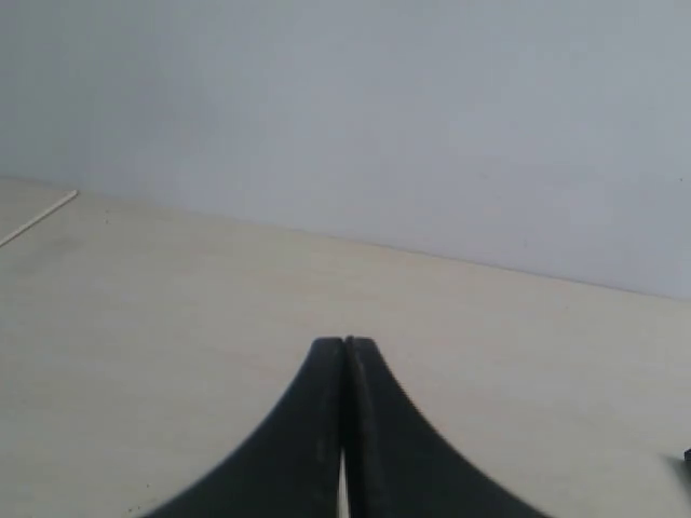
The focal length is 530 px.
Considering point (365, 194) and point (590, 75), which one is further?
point (365, 194)

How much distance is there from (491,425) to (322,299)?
21.4 cm

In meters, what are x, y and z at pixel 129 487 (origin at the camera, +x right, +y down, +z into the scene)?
(-0.136, 0.160, 0.340)

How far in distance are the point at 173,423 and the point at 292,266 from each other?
0.260 metres

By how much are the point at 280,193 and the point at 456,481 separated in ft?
2.073

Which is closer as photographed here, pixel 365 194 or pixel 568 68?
pixel 568 68

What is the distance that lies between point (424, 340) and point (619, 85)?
341 mm

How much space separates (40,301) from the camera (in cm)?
50.0

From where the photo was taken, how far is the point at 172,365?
446mm

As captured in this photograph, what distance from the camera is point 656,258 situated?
0.663 m

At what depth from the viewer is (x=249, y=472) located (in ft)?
0.222

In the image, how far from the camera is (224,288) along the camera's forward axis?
1.838 ft

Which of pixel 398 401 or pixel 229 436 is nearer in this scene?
pixel 398 401

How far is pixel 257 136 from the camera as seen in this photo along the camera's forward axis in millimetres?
649

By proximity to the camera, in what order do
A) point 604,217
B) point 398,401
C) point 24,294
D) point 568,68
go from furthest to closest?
point 604,217
point 568,68
point 24,294
point 398,401

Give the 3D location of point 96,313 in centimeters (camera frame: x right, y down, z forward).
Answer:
(-22.8, 7.2, 49.5)

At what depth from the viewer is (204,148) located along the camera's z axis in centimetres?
66.6

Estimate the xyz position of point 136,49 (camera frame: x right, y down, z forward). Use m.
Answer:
(-0.236, -0.213, 0.613)

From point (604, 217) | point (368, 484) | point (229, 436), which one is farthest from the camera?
point (604, 217)

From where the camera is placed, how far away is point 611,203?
2.086ft

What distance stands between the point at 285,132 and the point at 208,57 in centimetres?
11.9

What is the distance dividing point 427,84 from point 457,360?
0.986ft

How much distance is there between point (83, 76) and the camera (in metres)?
0.637
